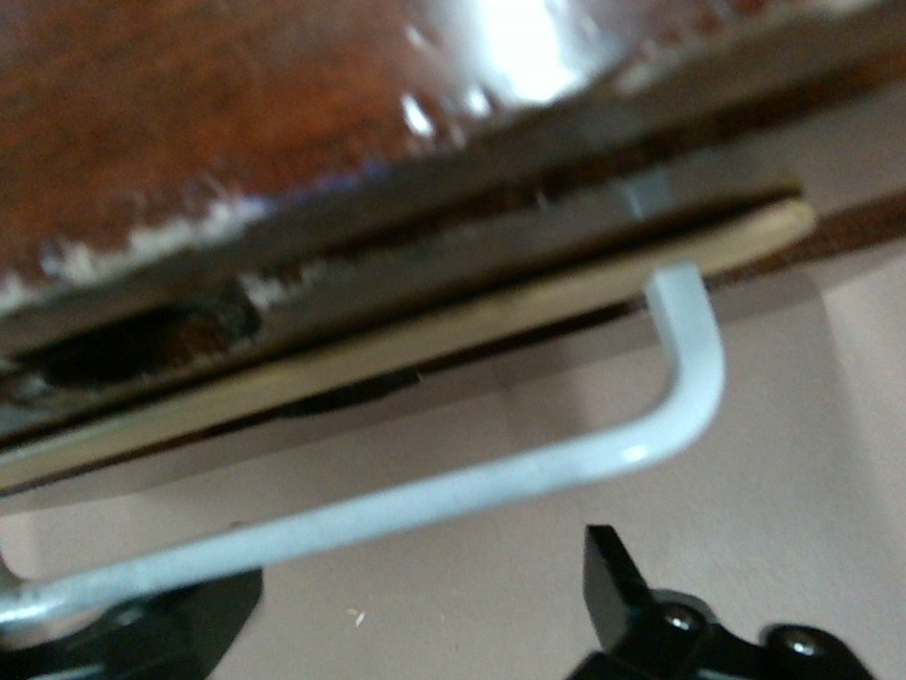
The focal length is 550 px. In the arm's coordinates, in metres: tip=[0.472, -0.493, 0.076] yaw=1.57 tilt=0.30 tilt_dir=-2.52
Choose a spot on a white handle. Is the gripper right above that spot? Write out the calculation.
White handle: pixel (568, 469)
Going straight down, the gripper lands at: (468, 512)
Offset right in the picture ≈ 0.043 m
Offset up in the picture ≈ 0.030 m
Picture right, in the arm's axes = (cos(yaw), sin(yaw)) = (cos(1.57), sin(1.57)) = (0.001, 1.000)
Picture up, in the arm's axes = (-sin(yaw), cos(yaw)) = (-1.000, 0.001)
Move = offset right × picture right + offset up × picture up = 0.043 × (0.001, 1.000) + 0.030 × (-1.000, 0.001) = (-0.030, 0.043) m
Goal = tip + move = (0.472, -0.493) + (-0.030, 0.043) = (0.442, -0.450) m
Distance to move = √((-0.030)² + 0.043²) = 0.052 m
Lined up (within 0.02 m)? 0.052 ≥ 0.02, so no
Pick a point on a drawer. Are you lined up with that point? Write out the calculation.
Drawer: pixel (425, 333)
Going straight down, the gripper lands at: (468, 512)
Offset right in the picture ≈ 0.021 m (measured parallel to the ground, though from here the point appears left of the landing spot)
Offset up in the picture ≈ 0.053 m
Picture right, in the arm's axes = (cos(yaw), sin(yaw)) = (cos(1.57), sin(1.57)) = (0.001, 1.000)
Picture up, in the arm's axes = (-sin(yaw), cos(yaw)) = (-1.000, 0.001)
Move = offset right × picture right + offset up × picture up = 0.021 × (0.001, 1.000) + 0.053 × (-1.000, 0.001) = (-0.053, 0.021) m
Goal = tip + move = (0.472, -0.493) + (-0.053, 0.021) = (0.419, -0.472) m
Distance to move = √((-0.053)² + 0.021²) = 0.057 m
Lined up (within 0.02 m)? 0.057 ≥ 0.02, so no
